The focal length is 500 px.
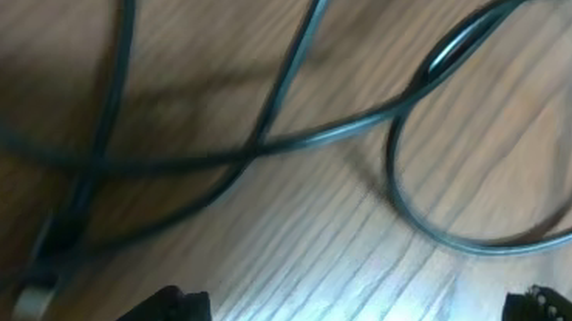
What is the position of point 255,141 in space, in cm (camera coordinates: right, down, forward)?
(-0.9, -0.6, 16.5)

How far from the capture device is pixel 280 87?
169 mm

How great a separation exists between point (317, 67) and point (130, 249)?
8.2 centimetres

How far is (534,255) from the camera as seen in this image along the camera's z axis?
0.19 m

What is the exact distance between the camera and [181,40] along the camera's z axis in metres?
0.16

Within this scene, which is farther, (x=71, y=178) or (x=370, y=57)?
(x=370, y=57)

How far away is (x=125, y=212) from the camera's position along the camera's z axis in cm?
15.4

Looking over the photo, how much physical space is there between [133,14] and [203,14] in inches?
0.81

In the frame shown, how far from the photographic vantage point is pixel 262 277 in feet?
0.53

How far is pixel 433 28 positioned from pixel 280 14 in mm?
60

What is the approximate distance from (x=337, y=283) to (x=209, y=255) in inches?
1.69

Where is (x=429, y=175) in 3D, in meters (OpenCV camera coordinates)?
(0.053, 0.005, 0.180)

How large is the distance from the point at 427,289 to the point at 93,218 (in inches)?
4.37

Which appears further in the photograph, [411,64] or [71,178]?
[411,64]

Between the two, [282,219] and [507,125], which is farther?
[507,125]

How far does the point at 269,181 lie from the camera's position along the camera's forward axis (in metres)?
0.17

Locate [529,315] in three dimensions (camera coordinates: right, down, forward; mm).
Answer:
(46, 29, 90)

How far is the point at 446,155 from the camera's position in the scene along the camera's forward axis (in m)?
0.18

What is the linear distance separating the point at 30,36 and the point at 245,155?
0.07 m

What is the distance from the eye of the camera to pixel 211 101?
163 mm

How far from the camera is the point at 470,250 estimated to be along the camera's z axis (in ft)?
0.59
